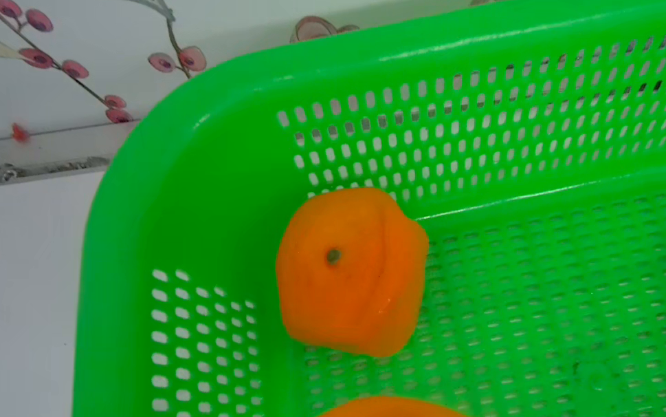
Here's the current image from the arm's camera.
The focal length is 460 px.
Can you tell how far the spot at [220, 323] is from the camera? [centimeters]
20.4 centimeters
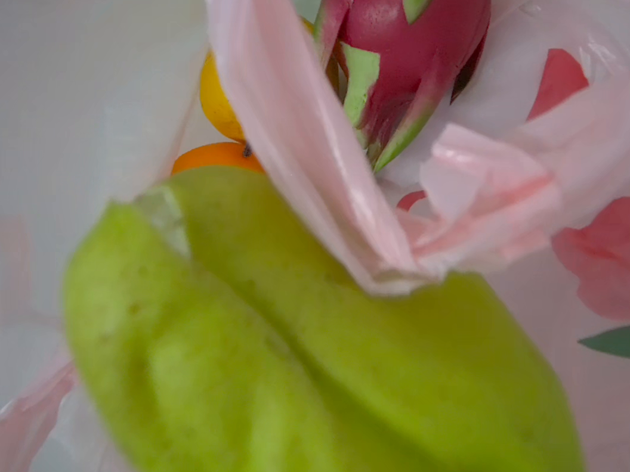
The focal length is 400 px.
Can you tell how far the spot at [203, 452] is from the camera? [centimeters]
6.3 centimeters
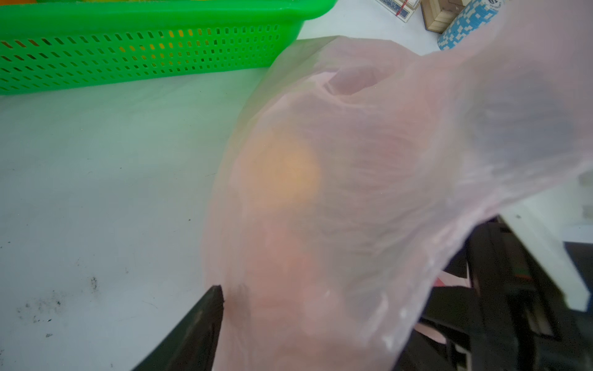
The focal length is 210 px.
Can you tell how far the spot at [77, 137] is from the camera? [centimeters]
19.6 centimeters
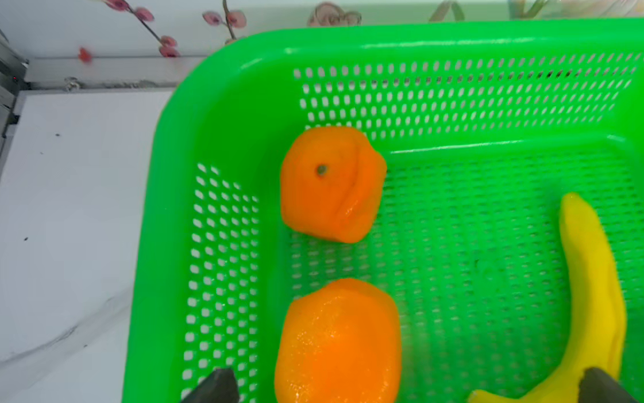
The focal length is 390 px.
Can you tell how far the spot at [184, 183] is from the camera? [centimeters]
21.0 centimeters
